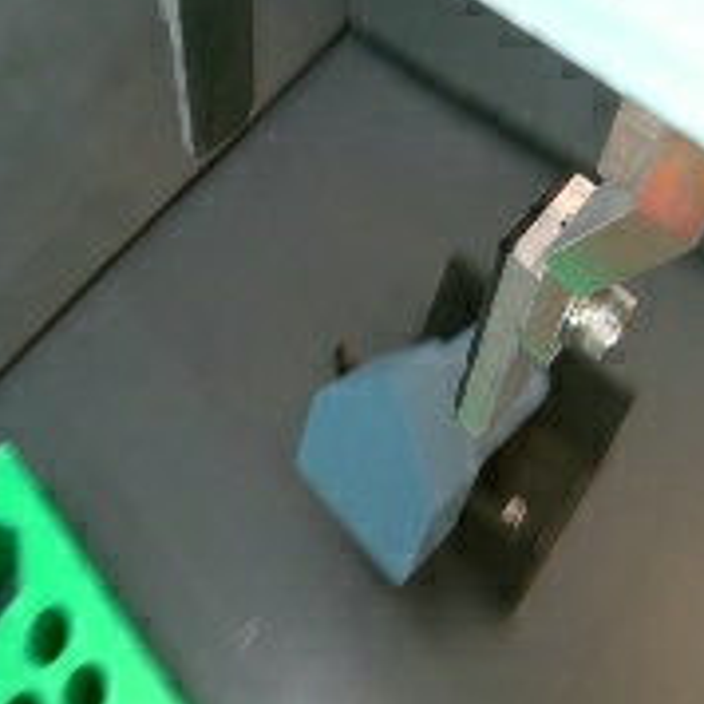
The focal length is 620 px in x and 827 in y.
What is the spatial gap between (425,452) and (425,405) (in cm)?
1.4

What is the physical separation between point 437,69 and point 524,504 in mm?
279

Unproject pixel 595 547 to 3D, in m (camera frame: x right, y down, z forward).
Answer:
(0.130, 0.079, 0.344)

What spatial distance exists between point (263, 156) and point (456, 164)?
15.1cm

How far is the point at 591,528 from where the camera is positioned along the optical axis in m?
0.35

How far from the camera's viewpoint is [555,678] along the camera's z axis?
0.32 meters

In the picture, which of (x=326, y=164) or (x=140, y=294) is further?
(x=326, y=164)

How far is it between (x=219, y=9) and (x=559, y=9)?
0.10 metres

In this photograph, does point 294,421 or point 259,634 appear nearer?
point 259,634

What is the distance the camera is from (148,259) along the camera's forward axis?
456 mm

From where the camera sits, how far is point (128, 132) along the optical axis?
17.76 inches

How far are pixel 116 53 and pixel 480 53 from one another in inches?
10.72

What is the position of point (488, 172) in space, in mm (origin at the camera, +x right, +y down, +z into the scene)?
(99, -99, 467)

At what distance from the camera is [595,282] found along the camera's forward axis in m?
0.11

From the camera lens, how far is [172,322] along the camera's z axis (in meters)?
0.43

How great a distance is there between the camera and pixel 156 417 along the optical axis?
1.304 feet

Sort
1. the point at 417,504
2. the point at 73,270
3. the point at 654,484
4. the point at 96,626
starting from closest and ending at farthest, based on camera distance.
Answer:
the point at 417,504, the point at 96,626, the point at 654,484, the point at 73,270

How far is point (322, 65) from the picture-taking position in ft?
1.75

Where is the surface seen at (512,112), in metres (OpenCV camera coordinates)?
(0.118, -0.133, 0.472)

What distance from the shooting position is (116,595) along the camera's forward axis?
0.35 m

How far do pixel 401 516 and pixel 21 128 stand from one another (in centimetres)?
34.3

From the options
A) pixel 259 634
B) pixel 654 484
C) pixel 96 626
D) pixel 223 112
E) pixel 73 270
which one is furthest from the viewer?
pixel 73 270
